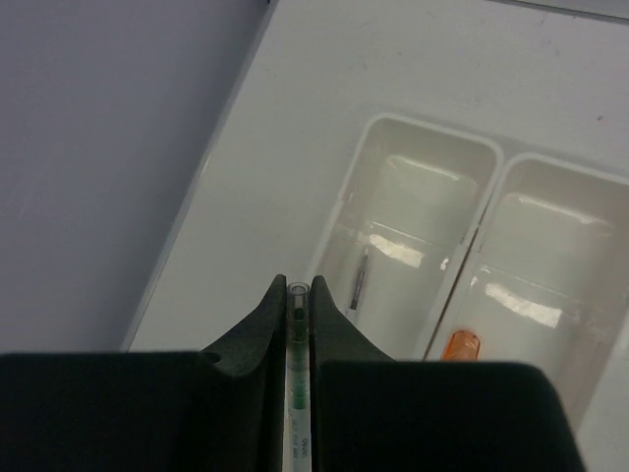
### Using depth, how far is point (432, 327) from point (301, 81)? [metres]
Approx. 0.259m

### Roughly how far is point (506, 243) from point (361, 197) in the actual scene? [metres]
Approx. 0.117m

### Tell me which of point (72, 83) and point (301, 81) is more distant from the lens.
Point (301, 81)

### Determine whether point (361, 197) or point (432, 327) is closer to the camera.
Point (432, 327)

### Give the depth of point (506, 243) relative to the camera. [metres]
Approx. 0.292m

